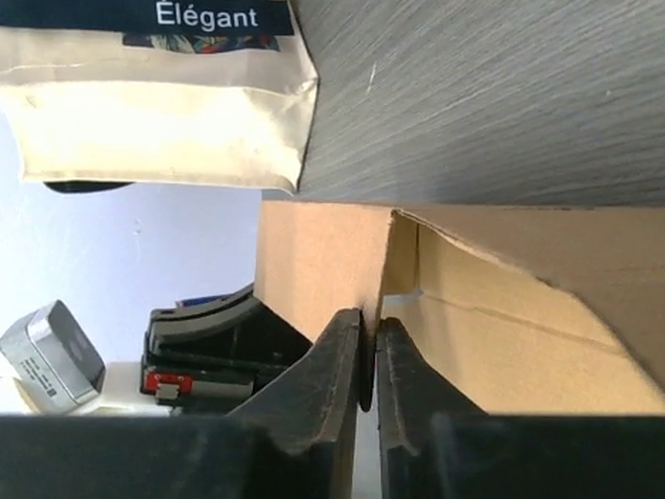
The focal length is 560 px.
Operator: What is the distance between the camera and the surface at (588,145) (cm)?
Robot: 19.9 cm
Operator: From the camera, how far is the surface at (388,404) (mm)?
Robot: 86 mm
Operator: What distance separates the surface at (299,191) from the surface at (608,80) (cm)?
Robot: 42.8 cm
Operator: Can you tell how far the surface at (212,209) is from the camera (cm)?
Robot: 83.6 cm
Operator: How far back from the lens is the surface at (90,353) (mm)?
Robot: 278 mm
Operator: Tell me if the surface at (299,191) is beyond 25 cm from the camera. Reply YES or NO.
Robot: YES
